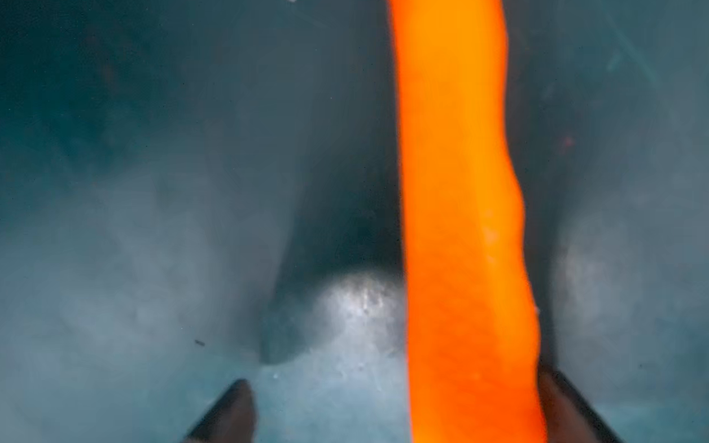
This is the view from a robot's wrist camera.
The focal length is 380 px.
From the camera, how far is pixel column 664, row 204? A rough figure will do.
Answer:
From the lens, pixel column 664, row 204 is about 0.07 meters away.
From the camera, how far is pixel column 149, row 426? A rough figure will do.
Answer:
From the lens, pixel column 149, row 426 is about 0.13 meters away.
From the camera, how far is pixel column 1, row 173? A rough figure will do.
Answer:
From the lens, pixel column 1, row 173 is about 0.10 meters away.
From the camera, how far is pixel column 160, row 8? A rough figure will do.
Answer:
From the lens, pixel column 160, row 8 is about 0.08 meters away.
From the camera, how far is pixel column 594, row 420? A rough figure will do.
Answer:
From the lens, pixel column 594, row 420 is about 0.08 meters away.
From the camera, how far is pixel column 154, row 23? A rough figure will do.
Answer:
From the lens, pixel column 154, row 23 is about 0.08 meters away.
